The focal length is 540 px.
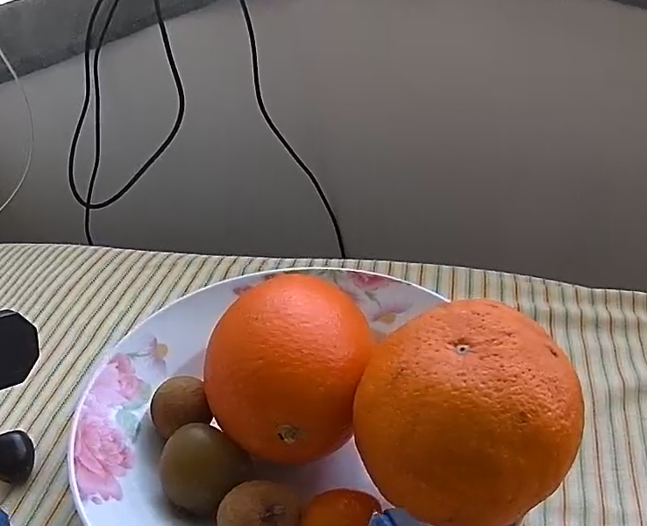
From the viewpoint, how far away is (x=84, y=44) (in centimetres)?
43.2

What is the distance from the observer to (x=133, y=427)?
0.656 ft

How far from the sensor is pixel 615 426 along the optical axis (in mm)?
221

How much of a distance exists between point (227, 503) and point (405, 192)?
1.121ft

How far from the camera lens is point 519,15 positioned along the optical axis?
0.363 metres

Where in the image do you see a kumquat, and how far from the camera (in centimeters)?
[337,521], 16.2 centimeters

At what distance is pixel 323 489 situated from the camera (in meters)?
0.191

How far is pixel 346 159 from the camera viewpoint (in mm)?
455

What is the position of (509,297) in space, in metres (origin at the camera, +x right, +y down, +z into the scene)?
(0.109, 0.016, 0.301)

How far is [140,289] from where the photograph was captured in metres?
0.319

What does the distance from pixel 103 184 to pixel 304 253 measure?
0.687 ft

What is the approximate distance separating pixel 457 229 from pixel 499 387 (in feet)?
1.128

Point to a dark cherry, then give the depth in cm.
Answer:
(10, 454), 19.1 cm

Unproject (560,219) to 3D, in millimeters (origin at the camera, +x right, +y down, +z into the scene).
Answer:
(207, -45, 438)

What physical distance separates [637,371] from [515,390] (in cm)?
16.2

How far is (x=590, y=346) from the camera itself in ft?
0.867

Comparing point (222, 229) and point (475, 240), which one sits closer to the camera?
point (475, 240)

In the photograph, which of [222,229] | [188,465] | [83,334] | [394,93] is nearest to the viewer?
[188,465]

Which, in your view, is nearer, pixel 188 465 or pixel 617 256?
pixel 188 465
